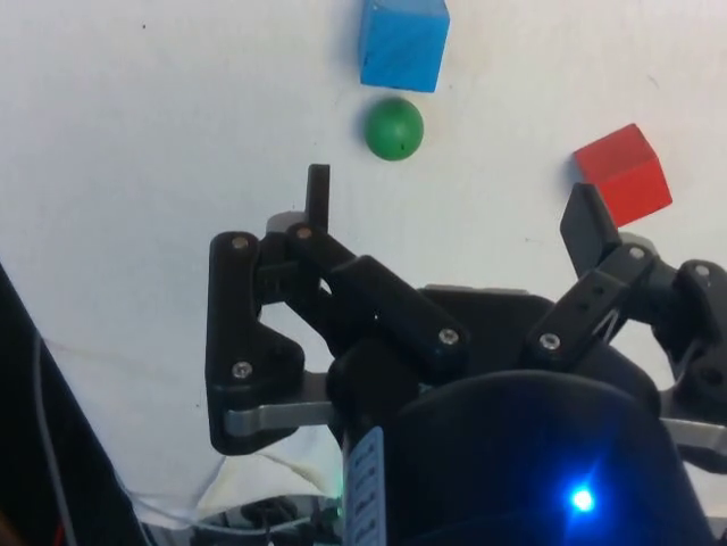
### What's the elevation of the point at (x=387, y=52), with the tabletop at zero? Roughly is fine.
Its height is 55 millimetres.

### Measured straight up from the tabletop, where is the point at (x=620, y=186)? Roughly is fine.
It's 49 millimetres up.

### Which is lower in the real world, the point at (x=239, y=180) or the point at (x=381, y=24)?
The point at (x=239, y=180) is lower.

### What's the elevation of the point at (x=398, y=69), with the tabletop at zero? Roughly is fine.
Its height is 55 millimetres.

